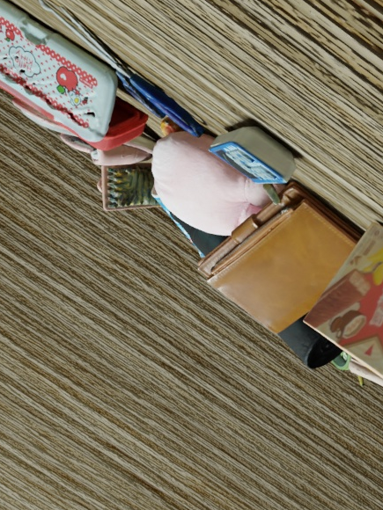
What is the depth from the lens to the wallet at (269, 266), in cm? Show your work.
Edges: (321, 200), (237, 306)
True span across the view ~ 11.9 cm
Apparent span = sqrt((321 - 237)**2 + (306 - 200)**2) = 135 px
Focal length ~ 810 px
Depth = focal length * true span / apparent span = 810 * 11.9 / 135 = 71.4 cm
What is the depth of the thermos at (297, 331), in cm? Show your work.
Edges: (168, 212), (325, 364)
True span across the view ~ 22.5 cm
Apparent span = sqrt((325 - 168)**2 + (364 - 212)**2) = 219 px
Depth = focal length * true span / apparent span = 810 * 22.5 / 219 = 83.2 cm
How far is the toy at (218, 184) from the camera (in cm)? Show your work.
Edges: (157, 141), (244, 221)
True span across the view ~ 11.1 cm
Apparent span = sqrt((244 - 157)**2 + (221 - 141)**2) = 118 px
Depth = focal length * true span / apparent span = 810 * 11.1 / 118 = 76.2 cm
